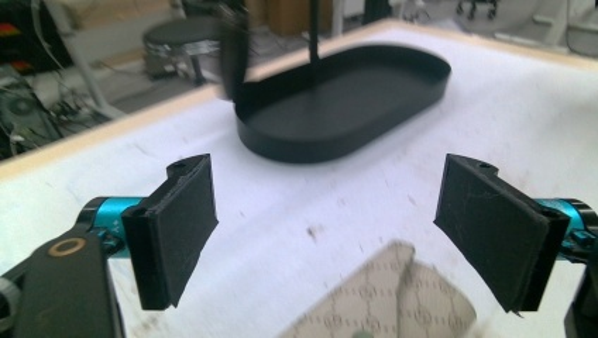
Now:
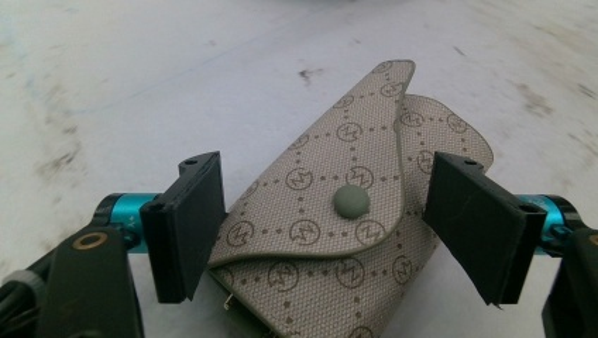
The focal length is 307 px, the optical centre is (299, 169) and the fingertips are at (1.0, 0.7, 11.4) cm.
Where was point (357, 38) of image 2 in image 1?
[342, 198]
